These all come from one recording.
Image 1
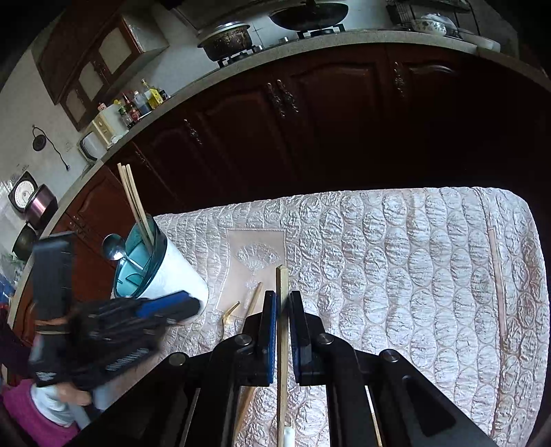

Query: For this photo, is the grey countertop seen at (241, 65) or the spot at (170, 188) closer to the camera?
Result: the grey countertop seen at (241, 65)
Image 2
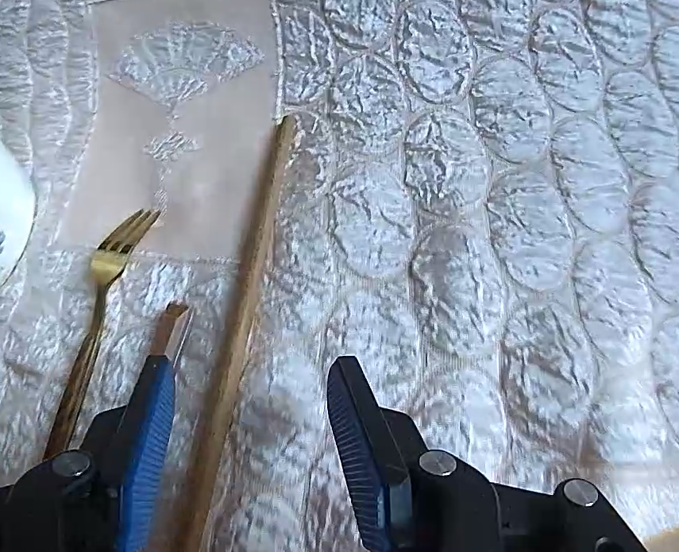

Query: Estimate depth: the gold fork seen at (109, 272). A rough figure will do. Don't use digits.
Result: eighteen centimetres
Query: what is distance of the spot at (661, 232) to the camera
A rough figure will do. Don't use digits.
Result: fifteen centimetres
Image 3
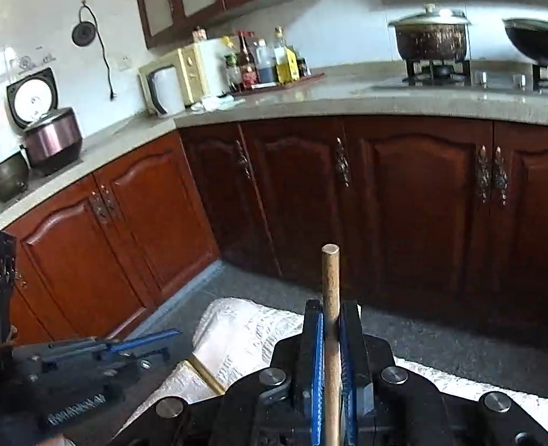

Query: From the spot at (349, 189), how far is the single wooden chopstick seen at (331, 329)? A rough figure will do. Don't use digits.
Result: eighty-eight centimetres
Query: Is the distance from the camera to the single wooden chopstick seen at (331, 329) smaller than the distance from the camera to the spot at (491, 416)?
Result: no
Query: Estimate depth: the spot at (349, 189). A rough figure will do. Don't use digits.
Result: ninety-five centimetres
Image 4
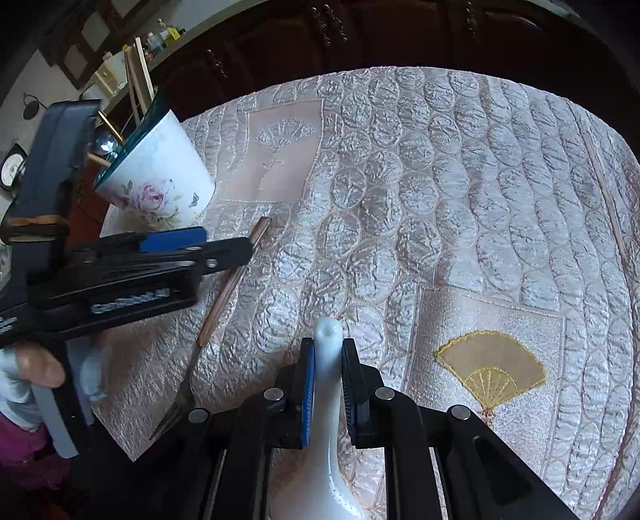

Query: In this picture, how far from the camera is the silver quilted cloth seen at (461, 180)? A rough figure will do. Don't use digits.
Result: sixteen centimetres
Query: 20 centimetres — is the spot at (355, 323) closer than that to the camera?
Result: yes
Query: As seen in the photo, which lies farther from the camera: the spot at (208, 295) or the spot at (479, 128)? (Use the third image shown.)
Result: the spot at (208, 295)
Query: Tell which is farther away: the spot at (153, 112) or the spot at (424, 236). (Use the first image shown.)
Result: the spot at (153, 112)
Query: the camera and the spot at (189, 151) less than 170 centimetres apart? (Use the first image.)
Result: yes
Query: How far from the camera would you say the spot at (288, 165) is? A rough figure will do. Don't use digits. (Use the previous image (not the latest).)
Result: one hundred six centimetres
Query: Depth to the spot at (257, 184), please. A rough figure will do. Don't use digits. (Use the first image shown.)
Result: ninety-nine centimetres
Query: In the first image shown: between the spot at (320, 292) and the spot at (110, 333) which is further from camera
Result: the spot at (320, 292)
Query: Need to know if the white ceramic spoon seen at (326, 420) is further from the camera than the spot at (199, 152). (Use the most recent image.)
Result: no
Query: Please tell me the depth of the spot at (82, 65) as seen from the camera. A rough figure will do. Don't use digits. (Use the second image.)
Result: twenty-one centimetres
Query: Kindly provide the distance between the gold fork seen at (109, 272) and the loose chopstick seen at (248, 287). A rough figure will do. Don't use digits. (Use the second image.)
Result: six centimetres
